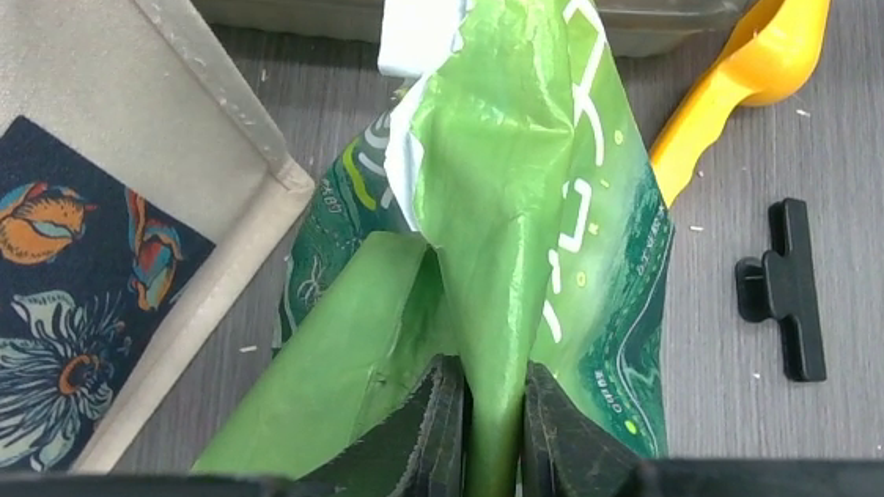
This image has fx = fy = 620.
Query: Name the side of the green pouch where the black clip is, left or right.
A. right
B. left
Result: A
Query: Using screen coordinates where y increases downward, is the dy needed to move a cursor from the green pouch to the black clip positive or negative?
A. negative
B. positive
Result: B
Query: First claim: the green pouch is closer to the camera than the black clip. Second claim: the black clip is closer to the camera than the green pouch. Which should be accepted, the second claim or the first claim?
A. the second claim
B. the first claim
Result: B
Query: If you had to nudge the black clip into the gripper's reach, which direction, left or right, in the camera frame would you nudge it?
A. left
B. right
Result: A
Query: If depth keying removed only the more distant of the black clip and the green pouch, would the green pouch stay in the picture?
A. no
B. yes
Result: B
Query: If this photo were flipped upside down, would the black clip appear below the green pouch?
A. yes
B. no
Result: B
